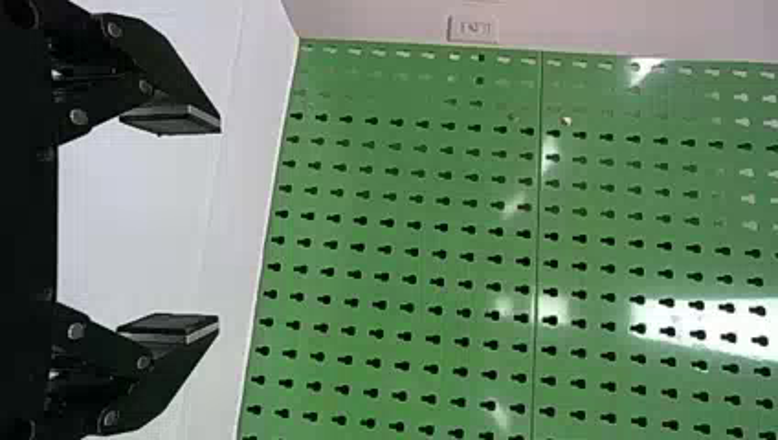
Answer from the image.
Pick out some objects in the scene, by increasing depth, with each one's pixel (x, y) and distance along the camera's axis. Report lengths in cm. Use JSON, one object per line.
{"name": "green metal pegboard", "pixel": [472, 242], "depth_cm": 71.2}
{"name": "white label sign", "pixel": [463, 28], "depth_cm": 94.4}

